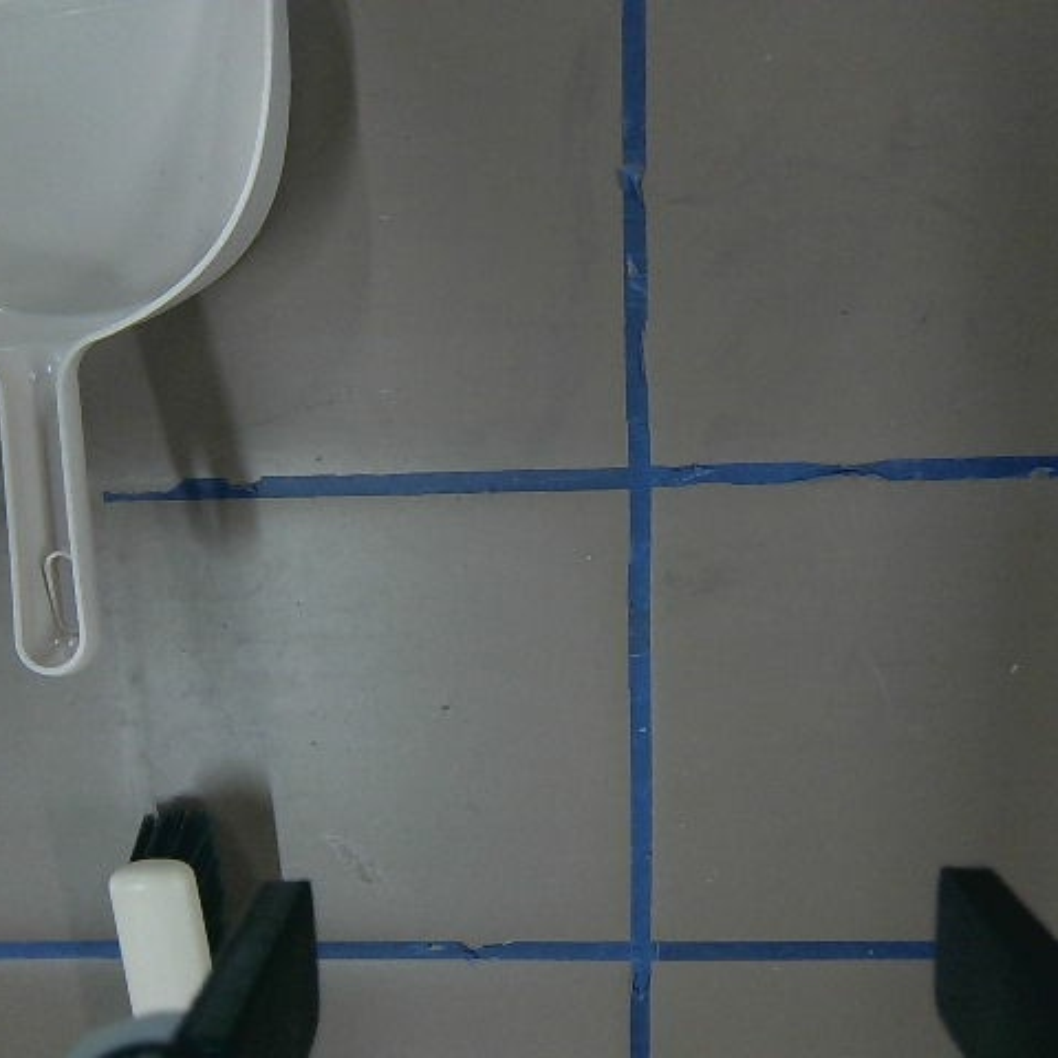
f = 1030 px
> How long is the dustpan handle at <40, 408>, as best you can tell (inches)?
approximately 4.9 inches
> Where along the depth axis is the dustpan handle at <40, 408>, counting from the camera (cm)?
approximately 40.5 centimetres
